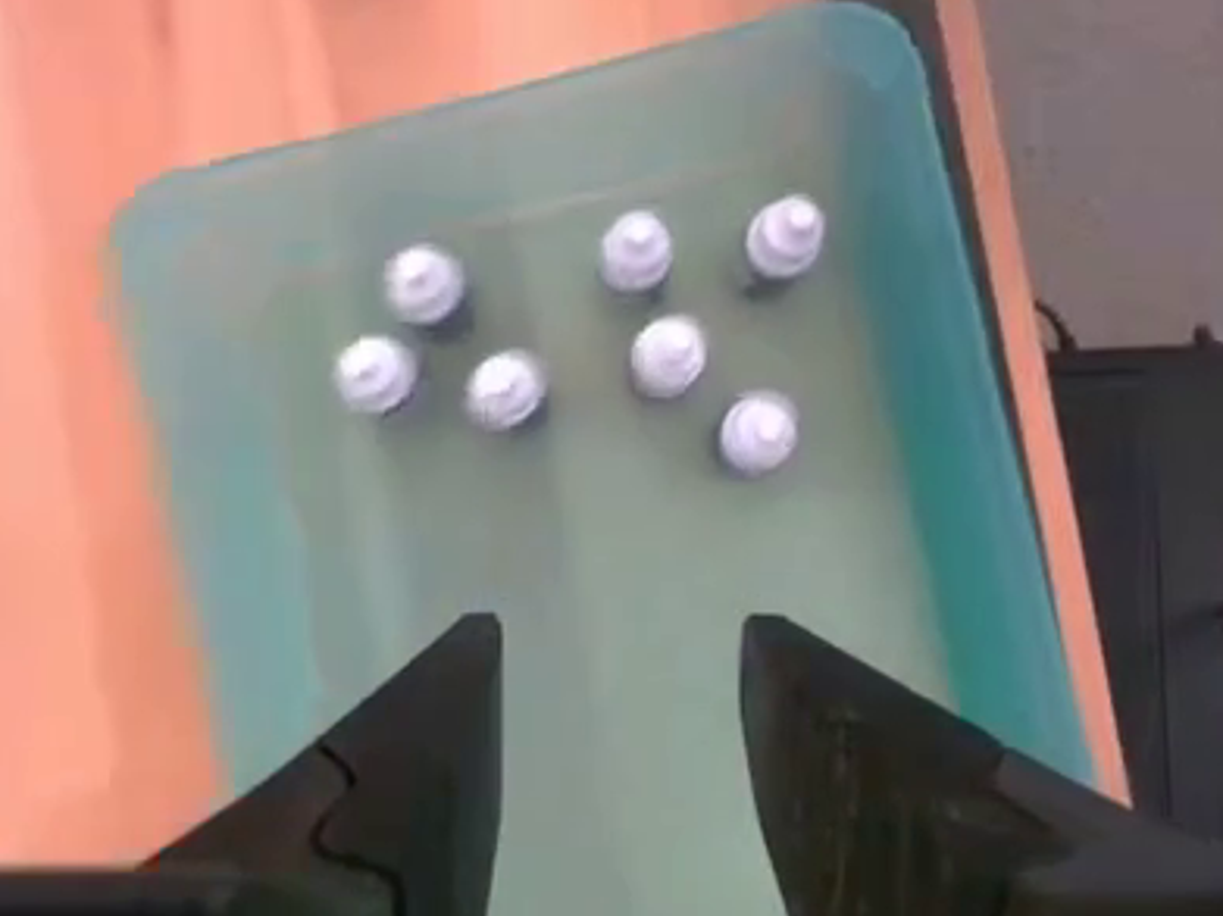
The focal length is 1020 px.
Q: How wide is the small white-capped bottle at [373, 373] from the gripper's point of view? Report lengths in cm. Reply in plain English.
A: In reality, the small white-capped bottle at [373, 373] is 2.1 centimeters wide.
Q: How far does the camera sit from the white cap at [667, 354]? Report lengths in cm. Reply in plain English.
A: The depth of the white cap at [667, 354] is 24.5 centimeters.
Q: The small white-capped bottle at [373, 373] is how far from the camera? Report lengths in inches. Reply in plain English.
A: The estimated depth of the small white-capped bottle at [373, 373] from the camera is 9.8 inches.
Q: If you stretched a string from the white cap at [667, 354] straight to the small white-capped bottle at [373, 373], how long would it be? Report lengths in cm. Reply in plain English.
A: The distance from the white cap at [667, 354] to the small white-capped bottle at [373, 373] is 7.1 centimeters.
